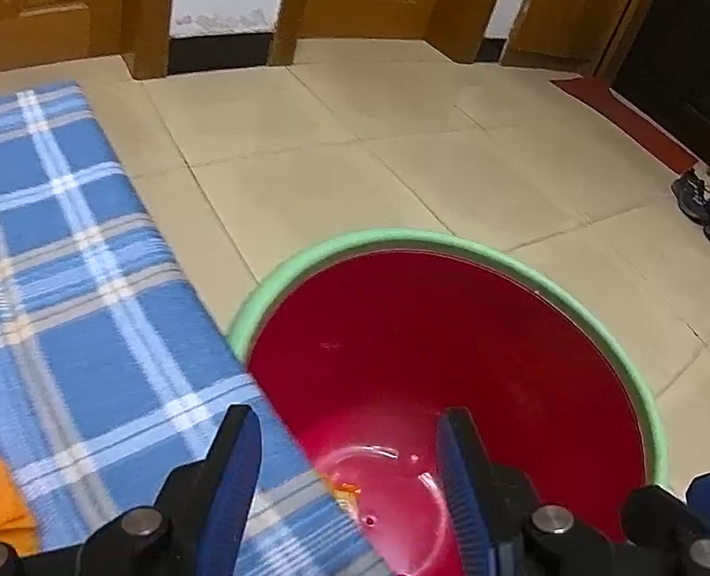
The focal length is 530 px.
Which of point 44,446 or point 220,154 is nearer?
point 44,446

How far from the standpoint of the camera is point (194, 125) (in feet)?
4.289

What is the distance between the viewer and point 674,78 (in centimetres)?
223.6

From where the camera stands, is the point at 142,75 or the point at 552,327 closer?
the point at 552,327

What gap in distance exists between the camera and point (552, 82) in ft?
7.518

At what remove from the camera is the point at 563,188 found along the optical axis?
1.559 m

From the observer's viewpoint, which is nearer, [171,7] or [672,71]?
[171,7]

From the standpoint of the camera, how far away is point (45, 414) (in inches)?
6.78

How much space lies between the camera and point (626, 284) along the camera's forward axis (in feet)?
4.231

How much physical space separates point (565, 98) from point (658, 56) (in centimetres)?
72.6

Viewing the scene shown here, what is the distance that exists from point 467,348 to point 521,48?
2302 mm

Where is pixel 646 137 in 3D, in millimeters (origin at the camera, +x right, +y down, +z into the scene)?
(1368, -704, 2162)

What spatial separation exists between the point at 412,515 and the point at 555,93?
2.229 metres

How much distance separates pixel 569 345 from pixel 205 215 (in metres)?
0.913

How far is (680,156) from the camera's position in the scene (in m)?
2.173

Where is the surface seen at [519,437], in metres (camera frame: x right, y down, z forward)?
(0.127, 0.116, 0.387)

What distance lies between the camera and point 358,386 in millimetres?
422
